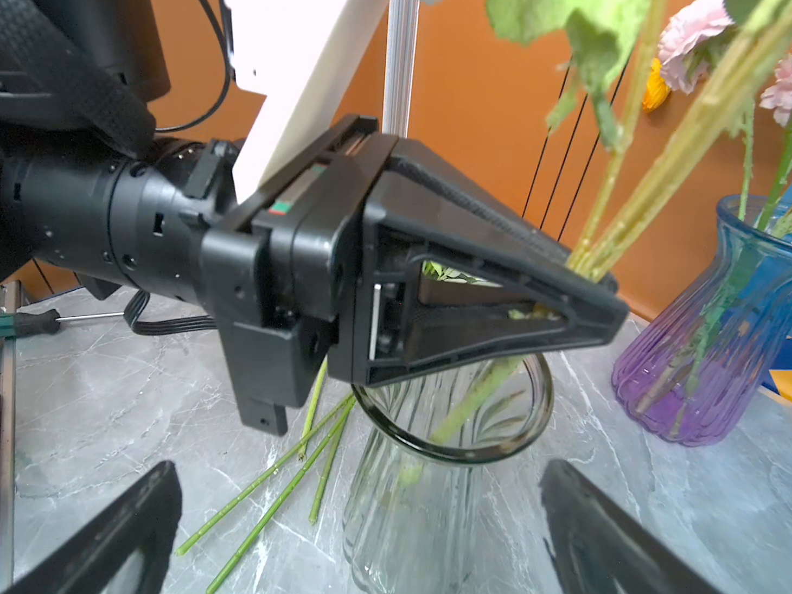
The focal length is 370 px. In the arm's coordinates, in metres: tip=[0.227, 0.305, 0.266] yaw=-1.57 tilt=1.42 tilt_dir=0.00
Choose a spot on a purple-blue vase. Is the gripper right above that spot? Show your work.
Purple-blue vase: pixel (732, 349)
Spot straight below the gripper: below the image
Error right in the image ≈ 0.336 m
Error up in the image ≈ 0.175 m
Image right, in the arm's axes = (cos(yaw), sin(yaw)) = (cos(-1.57), sin(-1.57)) = (0.001, -1.000)
Image up, in the arm's axes = (-sin(yaw), cos(yaw)) = (1.000, 0.001)
Move = error right · image right + error up · image up = 0.336 · (0.001, -1.000) + 0.175 · (1.000, 0.001) = (0.175, -0.336) m
New position = tip + move = (0.227, 0.305) + (0.175, -0.336) = (0.402, -0.031) m
Length of the move = √(0.175² + (-0.336)²) = 0.379 m
Lined up (within 0.02 m)? 0.379 ≥ 0.02, so no
